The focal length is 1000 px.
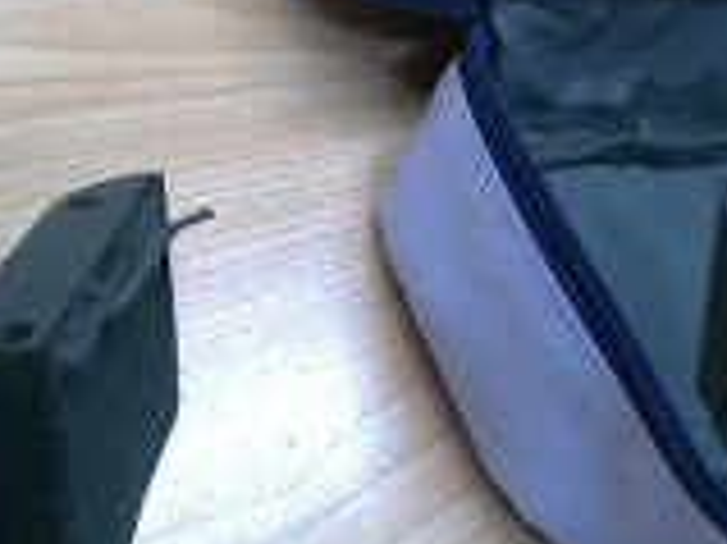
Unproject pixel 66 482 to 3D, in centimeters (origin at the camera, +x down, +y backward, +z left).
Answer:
(1.6, -7.8, 2.3)

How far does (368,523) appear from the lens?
0.18 meters

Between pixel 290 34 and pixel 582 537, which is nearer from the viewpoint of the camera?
pixel 582 537

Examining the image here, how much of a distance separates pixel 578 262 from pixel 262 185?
7.3cm

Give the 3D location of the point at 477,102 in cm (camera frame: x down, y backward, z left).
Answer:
(-3.3, -19.4, -2.2)

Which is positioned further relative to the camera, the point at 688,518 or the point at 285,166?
the point at 285,166

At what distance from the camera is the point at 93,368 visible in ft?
0.27

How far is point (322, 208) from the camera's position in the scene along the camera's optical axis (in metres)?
0.21

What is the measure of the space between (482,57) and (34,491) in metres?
0.15

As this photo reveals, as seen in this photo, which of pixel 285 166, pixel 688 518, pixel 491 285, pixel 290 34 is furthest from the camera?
pixel 290 34

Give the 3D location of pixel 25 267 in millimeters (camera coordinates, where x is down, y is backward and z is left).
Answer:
(0, -87, 30)

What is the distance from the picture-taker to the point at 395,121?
23.6 cm

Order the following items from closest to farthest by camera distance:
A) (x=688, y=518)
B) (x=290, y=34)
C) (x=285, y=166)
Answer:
(x=688, y=518), (x=285, y=166), (x=290, y=34)

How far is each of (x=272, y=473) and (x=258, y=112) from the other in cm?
8.5

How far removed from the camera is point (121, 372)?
0.291ft

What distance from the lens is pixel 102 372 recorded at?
0.276 feet

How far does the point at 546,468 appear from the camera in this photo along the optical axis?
0.18 meters

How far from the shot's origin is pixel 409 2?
8.71 inches

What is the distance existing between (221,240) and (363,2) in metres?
0.09

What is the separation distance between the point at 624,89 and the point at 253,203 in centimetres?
10.2

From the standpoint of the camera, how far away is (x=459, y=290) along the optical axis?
188mm

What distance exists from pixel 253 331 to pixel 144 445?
0.09 metres

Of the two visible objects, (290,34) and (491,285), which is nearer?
(491,285)
